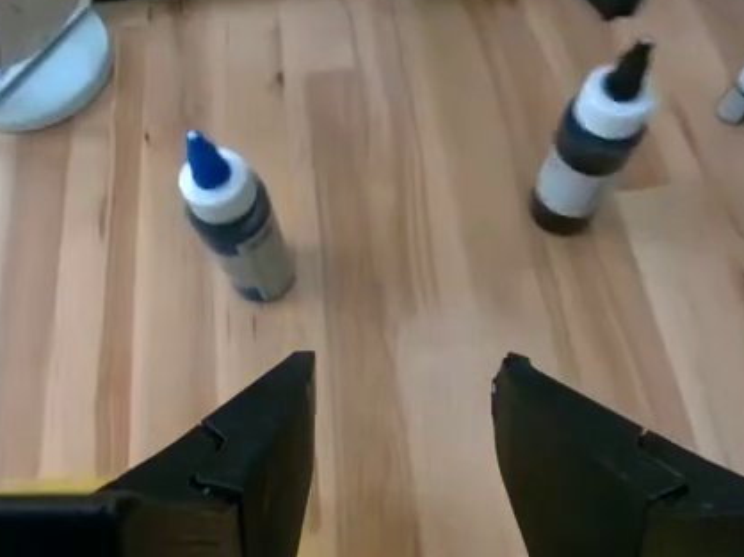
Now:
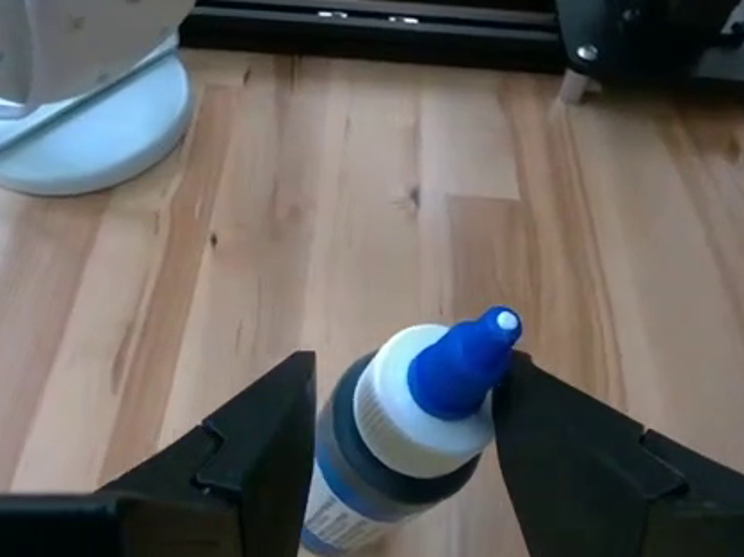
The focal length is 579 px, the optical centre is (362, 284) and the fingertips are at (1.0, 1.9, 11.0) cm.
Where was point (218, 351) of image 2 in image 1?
[162, 203]
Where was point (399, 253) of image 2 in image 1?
[272, 119]
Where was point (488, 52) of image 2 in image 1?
out of view
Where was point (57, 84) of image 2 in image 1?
[17, 49]
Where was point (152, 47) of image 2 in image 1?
[73, 7]
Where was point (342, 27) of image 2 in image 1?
out of view
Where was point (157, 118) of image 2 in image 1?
[91, 60]
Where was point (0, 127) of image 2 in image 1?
out of view
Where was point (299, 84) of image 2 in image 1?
[188, 13]
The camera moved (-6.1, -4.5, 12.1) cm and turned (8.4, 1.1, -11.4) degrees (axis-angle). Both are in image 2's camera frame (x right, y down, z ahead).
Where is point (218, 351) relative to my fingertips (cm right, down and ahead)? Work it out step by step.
Same point in image 1: (162, 203)
Lens distortion: small
Without the rotation = (162, 203) rotated by (-8.4, -1.1, 11.4) degrees = (164, 249)
Shift in y = 249 - 351 = -102 px
Pixels from centre = 249 - 284 = -35 px
Depth = (focal length * move down - pixels from centre * move ahead) / shift = (579 * (-4.5) - (-35) * 12.1) / (-102) = (-2605.5 - (-423.5)) / (-102) = -2182 / (-102) = 21.4 cm
Right of the camera = (x - centre x) * depth / focal length = (218 - 362) * 21.4 / 579 = -5.3 cm
Down from the camera = (y - centre y) * depth / focal length = (351 - 284) * 21.4 / 579 = 2.5 cm
From the fingertips = (right, down, depth) - fingertips = (-5.3, 2.5, 21.4) - (1.0, 1.9, 11.0) = (-6.3, 0.6, 10.4) cm
Between the fingers? no
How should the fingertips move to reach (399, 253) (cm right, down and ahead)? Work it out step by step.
Same point in image 1: (272, 119)
Lens distortion: small
Without the rotation = (272, 119) rotated by (-8.4, -1.1, 11.4) degrees = (289, 192)
Shift in x = 289 - 399 = -110 px
Pixels from centre = 289 - 362 = -73 px
Depth = (focal length * move right - pixels from centre * move ahead) / shift = (579 * (-6.1) - (-73) * 12.1) / (-110) = (-3531.9 - (-883.3)) / (-110) = -2648.6 / (-110) = 24.1 cm
Right of the camera = (x - centre x) * depth / focal length = (399 - 362) * 24.1 / 579 = 1.5 cm
Down from the camera = (y - centre y) * depth / focal length = (253 - 284) * 24.1 / 579 = -1.3 cm
From the fingertips = (right, down, depth) - fingertips = (1.5, -1.3, 24.1) - (1.0, 1.9, 11.0) = (0.5, -3.2, 13.1) cm
Between the fingers? no
